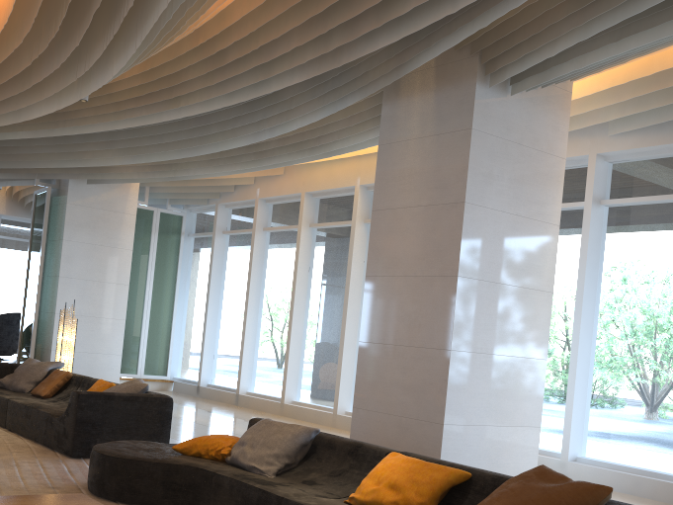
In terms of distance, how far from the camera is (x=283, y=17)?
7.59 meters

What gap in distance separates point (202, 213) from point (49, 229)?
9.17 ft

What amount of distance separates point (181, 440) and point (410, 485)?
5.32 meters

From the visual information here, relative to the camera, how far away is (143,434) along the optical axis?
780cm

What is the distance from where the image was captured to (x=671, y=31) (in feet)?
19.6

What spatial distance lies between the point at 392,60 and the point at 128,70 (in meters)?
3.67

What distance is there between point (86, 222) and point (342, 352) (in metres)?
5.57

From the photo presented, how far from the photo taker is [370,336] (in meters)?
8.14

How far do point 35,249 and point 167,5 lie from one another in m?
10.2

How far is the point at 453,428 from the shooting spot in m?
7.26

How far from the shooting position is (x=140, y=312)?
53.8ft

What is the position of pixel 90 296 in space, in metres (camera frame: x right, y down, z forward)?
(-4.25, 0.78, 15.34)

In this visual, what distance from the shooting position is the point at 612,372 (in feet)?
29.7

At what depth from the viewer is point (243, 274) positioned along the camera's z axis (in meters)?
15.4

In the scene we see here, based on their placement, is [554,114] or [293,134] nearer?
[554,114]

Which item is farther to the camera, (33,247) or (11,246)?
(11,246)

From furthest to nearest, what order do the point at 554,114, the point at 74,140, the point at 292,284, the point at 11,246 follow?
the point at 11,246 > the point at 292,284 > the point at 74,140 > the point at 554,114

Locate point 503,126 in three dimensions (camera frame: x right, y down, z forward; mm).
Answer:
(1453, -1085, 7684)

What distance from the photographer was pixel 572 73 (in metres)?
7.21

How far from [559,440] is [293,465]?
181 inches

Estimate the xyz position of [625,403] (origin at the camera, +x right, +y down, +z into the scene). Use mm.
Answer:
(2988, 1561, 8865)

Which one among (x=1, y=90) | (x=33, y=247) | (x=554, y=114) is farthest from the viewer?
(x=33, y=247)

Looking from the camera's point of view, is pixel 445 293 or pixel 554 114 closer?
pixel 445 293
